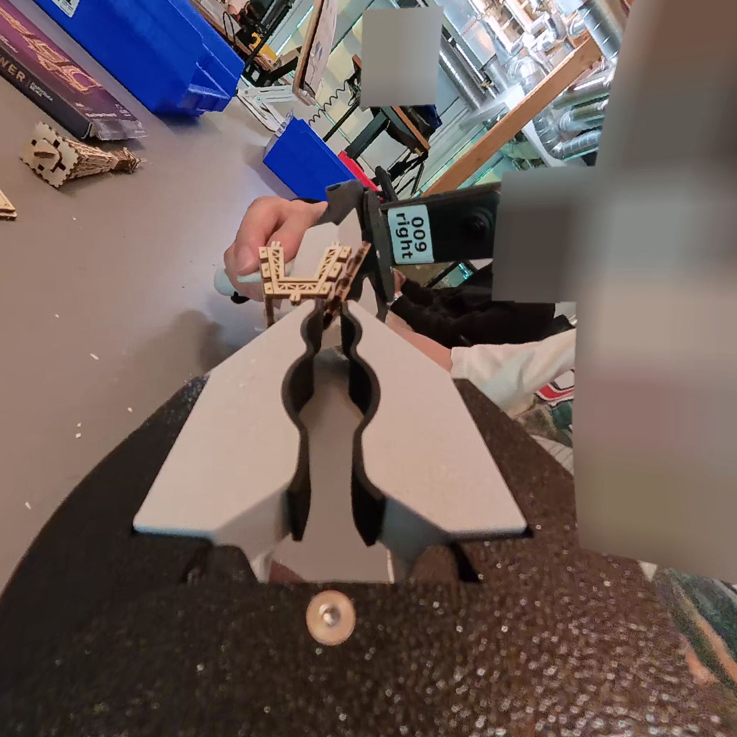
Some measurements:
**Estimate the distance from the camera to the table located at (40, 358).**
roughly 0.152 metres

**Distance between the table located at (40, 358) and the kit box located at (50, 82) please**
roughly 0.247 metres

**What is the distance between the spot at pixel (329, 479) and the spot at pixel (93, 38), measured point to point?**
roughly 0.518 metres

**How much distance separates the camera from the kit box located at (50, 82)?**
roughly 0.255 metres

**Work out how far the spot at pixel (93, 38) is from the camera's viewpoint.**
roughly 0.379 metres

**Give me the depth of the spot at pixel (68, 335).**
roughly 0.169 metres

